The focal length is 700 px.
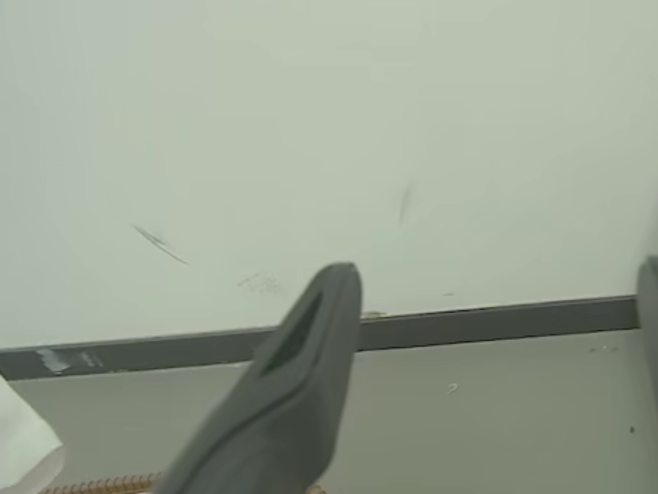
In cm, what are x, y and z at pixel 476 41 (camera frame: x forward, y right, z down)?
(52.9, 11.3, -15.8)

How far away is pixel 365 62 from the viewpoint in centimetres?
56.2

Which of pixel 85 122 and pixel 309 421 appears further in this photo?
pixel 85 122

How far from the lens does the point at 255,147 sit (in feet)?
2.087

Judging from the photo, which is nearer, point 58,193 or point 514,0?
point 514,0

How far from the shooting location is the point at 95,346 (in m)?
0.845

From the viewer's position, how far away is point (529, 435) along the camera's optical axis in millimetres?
626

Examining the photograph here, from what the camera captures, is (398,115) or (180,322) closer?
(398,115)

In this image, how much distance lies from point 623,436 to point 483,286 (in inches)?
7.65

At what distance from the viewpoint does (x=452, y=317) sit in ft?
2.350

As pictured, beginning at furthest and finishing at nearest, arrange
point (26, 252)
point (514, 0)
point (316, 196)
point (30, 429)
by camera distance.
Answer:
point (26, 252) > point (316, 196) > point (514, 0) > point (30, 429)

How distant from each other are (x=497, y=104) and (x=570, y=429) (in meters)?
0.304

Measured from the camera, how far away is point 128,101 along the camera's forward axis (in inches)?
24.94

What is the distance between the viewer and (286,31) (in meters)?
0.561

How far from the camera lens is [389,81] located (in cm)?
56.7

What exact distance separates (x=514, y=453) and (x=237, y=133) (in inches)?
14.79

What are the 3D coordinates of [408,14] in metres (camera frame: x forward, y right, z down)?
(0.529, 0.060, -0.176)

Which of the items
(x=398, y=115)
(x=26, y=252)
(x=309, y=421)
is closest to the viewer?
(x=309, y=421)

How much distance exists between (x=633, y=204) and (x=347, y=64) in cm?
27.5

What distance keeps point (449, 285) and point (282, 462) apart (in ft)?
2.032

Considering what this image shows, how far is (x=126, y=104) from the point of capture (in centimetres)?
63.6

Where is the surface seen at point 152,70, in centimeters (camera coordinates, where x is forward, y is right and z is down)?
(61.0, -14.1, -14.5)

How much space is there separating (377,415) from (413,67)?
34.2 cm
